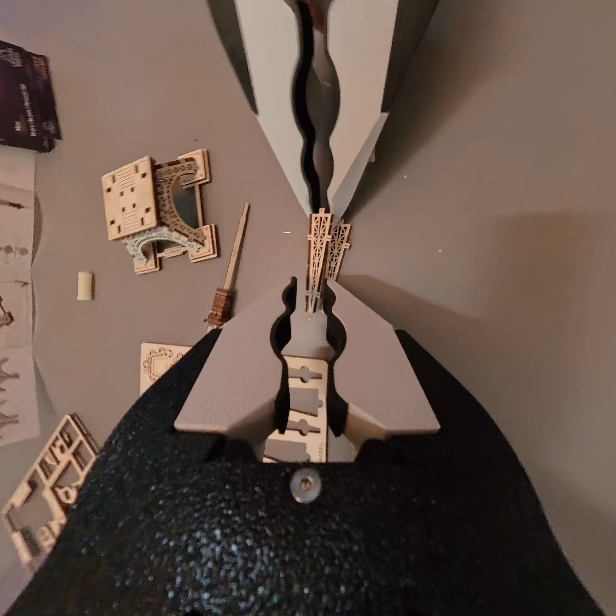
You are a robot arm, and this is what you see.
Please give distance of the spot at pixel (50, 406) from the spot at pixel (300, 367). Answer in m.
About 0.281 metres, straight-line.

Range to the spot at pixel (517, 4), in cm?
About 13.6 centimetres from the camera.

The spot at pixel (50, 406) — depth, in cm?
Looks like 26.6 centimetres.

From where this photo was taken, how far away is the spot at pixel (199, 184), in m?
I'd say 0.200 metres.

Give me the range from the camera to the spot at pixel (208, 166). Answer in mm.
Roughly 200 millimetres.

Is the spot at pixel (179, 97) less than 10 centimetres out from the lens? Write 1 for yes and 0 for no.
0

